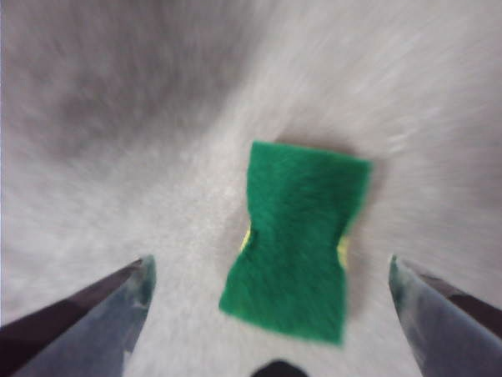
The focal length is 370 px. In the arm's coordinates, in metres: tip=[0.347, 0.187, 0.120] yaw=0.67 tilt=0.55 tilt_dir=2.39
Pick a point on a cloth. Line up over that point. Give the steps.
Cloth: pixel (296, 238)
Where the gripper would land: (283, 262)
Gap right in the picture ≈ 0.006 m
Gap up in the picture ≈ 0.013 m
Picture right, in the arm's axes = (cos(yaw), sin(yaw)) = (cos(0.67), sin(0.67)) = (0.784, 0.621)
Picture up, in the arm's axes = (-sin(yaw), cos(yaw)) = (-0.621, 0.784)
Move = gap right × picture right + gap up × picture up = 0.006 × (0.784, 0.621) + 0.013 × (-0.621, 0.784) = (-0.003, 0.014) m
Target = tip + move = (0.347, 0.187) + (-0.003, 0.014) = (0.344, 0.201) m
Distance to move = √((-0.003)² + 0.014²) = 0.014 m
Lined up already (within 0.02 m)? 0.014 < 0.02, so yes
